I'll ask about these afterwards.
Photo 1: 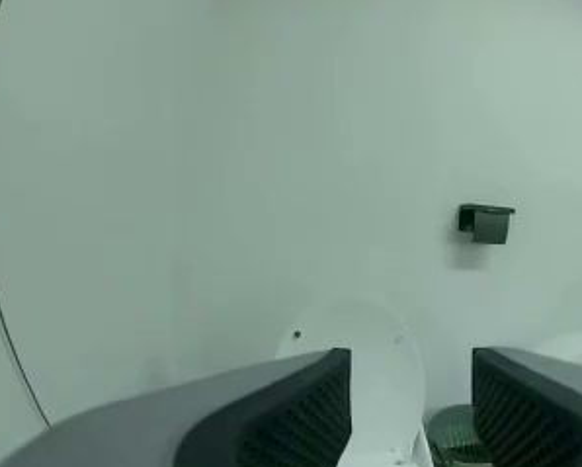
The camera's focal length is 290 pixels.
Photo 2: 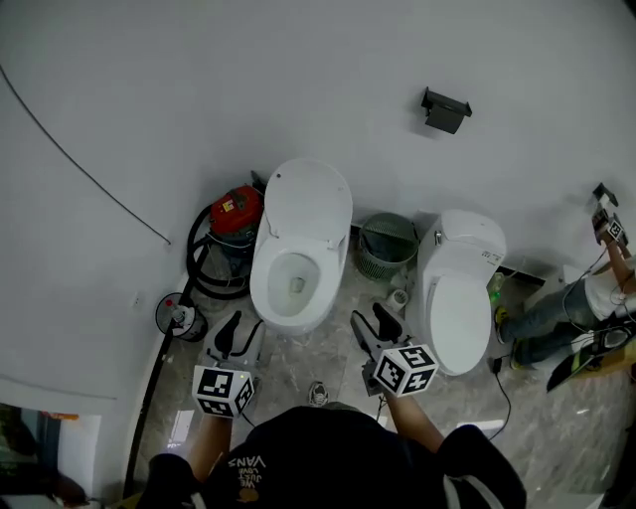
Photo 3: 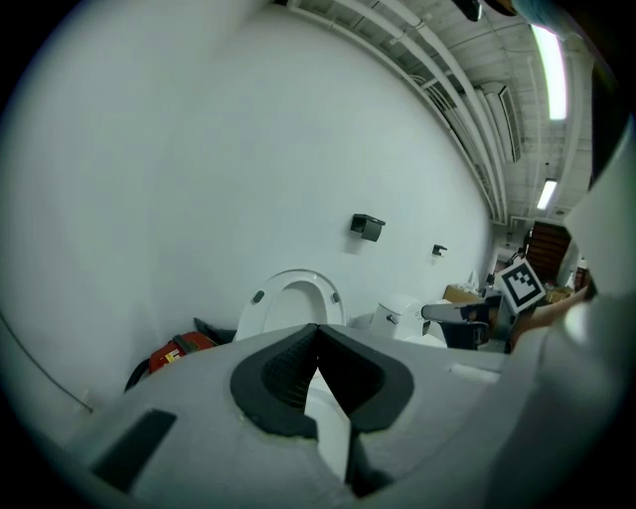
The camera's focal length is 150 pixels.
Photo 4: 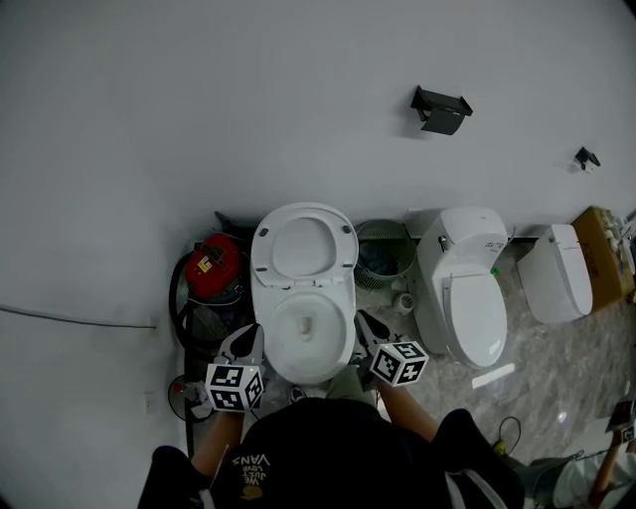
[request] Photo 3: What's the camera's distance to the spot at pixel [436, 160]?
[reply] Approximately 1.175m
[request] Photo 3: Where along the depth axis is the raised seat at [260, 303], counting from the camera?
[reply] Approximately 0.419m
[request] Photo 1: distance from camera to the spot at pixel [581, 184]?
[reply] Approximately 0.800m
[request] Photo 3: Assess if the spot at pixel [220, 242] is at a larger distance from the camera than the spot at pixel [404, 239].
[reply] No
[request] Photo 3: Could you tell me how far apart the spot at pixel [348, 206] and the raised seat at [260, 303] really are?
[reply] Approximately 0.705m
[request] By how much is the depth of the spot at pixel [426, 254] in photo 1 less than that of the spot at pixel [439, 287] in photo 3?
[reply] 0.739m
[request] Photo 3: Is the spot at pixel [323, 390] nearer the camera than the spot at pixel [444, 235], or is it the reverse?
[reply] The spot at pixel [323, 390]
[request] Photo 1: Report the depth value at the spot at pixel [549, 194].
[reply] Approximately 0.842m
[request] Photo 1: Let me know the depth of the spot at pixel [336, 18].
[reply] Approximately 1.010m
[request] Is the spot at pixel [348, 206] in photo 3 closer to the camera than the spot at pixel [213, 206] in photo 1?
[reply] Yes
